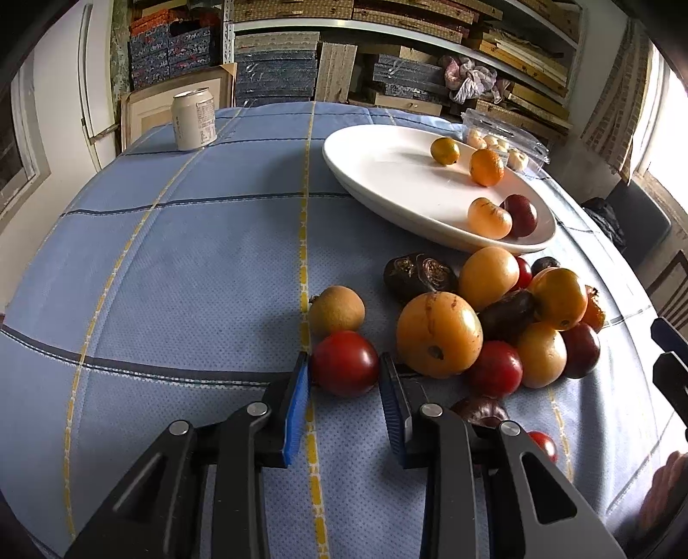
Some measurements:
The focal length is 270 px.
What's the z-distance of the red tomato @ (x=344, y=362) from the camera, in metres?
Around 0.108 m.
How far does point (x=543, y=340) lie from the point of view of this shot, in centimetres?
Around 12.2 cm.
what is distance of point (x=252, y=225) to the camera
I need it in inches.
Around 7.7 in.
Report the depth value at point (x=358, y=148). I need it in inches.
Around 10.6 in.
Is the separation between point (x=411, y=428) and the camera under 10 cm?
Yes.
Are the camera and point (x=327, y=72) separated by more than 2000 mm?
No.
